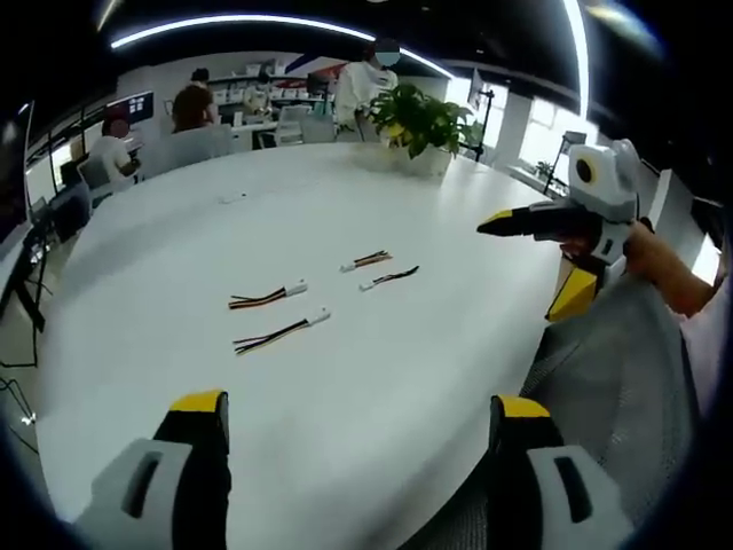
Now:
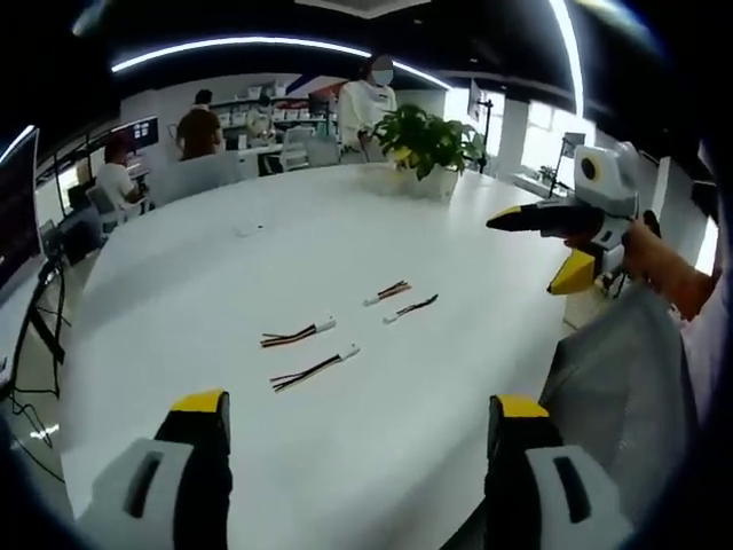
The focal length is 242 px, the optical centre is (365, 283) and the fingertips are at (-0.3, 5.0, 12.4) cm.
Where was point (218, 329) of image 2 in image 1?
[190, 292]
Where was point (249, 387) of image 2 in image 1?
[213, 350]
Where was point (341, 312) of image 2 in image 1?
[314, 277]
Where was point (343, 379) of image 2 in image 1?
[309, 345]
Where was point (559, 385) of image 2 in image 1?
[549, 372]
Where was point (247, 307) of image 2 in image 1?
[221, 271]
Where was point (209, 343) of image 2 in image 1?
[180, 306]
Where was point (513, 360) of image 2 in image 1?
[502, 345]
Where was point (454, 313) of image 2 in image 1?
[436, 288]
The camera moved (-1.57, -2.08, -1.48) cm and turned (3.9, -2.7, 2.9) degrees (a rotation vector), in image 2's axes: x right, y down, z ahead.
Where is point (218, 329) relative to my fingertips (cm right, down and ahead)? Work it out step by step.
In image 1: (190, 292)
Lens distortion: too large to triangulate
Depth ~ 25.8 cm
Right of the camera ~ -18.5 cm
Down from the camera ~ 5.7 cm
Offset = (right, down, depth) - fingertips = (-18.5, 5.7, 25.8) - (-0.3, 5.0, 12.4) = (-18.2, 0.7, 13.4) cm
Between the fingers? no
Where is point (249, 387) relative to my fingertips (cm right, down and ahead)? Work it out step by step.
In image 1: (213, 350)
Lens distortion: too large to triangulate
Depth ~ 20.4 cm
Right of the camera ~ -11.6 cm
Down from the camera ~ 10.3 cm
Offset = (right, down, depth) - fingertips = (-11.6, 10.3, 20.4) - (-0.3, 5.0, 12.4) = (-11.3, 5.3, 8.0) cm
Between the fingers? no
